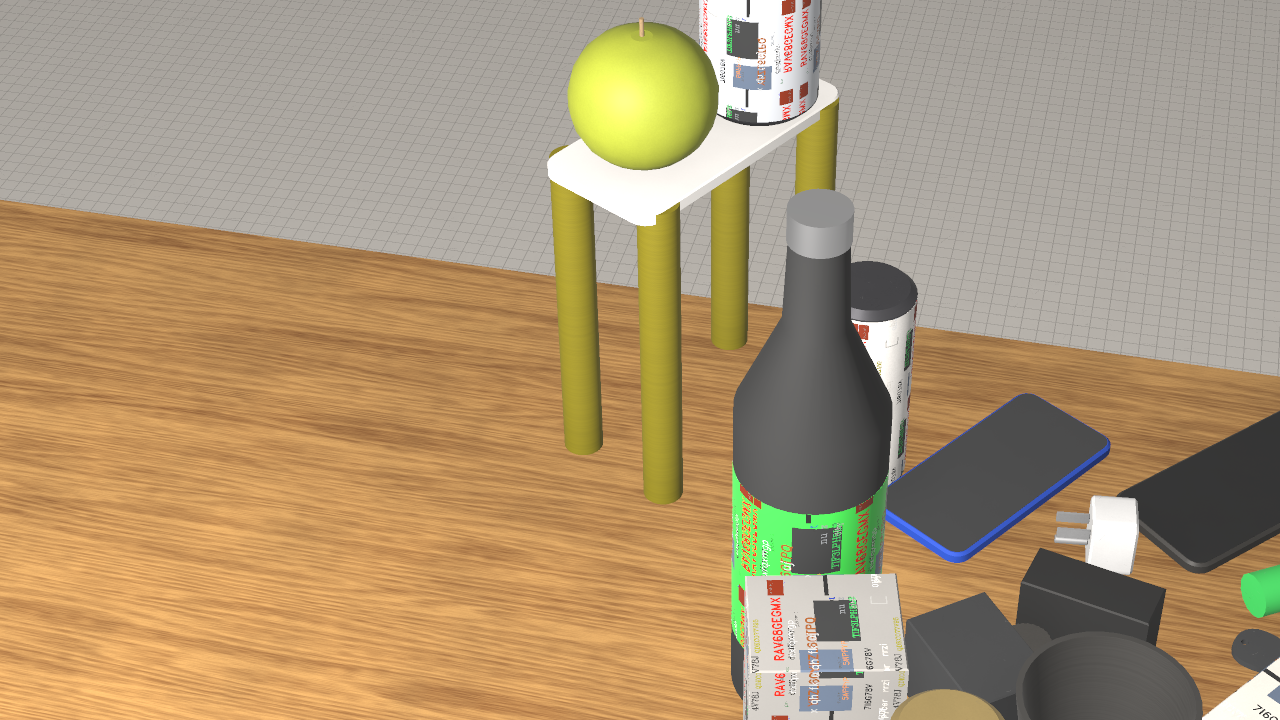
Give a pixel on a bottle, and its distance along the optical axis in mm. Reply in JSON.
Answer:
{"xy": [809, 424], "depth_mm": 1016}

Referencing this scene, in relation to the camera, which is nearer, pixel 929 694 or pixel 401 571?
pixel 929 694

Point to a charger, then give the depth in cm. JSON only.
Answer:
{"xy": [1105, 532], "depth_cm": 119.6}

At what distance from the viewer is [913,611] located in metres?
1.200

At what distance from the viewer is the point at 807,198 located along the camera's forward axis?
98.3 centimetres

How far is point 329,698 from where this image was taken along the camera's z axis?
1.160m

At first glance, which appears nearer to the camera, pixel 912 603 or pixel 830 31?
pixel 912 603

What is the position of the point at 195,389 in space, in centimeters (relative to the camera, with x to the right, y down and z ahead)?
(-27.5, 1.8, 135.9)

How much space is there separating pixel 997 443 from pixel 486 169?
5.722 feet

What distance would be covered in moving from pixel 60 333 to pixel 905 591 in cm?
57.0

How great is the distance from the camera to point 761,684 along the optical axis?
1008 mm

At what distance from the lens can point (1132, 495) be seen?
4.120 feet

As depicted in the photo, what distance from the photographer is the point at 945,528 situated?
4.062ft

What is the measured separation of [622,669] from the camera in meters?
1.171

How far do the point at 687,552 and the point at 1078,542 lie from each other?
217 mm

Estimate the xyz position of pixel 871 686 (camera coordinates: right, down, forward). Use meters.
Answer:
(0.106, 0.150, 1.009)

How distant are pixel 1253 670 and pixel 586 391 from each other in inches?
15.74

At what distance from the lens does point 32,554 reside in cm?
124.8

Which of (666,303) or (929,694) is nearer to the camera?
(929,694)
